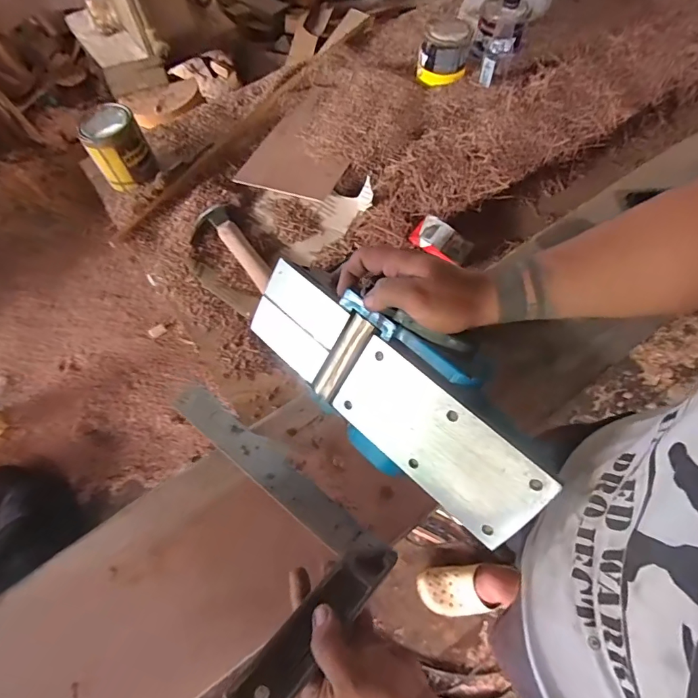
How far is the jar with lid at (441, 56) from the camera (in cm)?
87.8
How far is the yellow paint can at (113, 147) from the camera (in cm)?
79.6
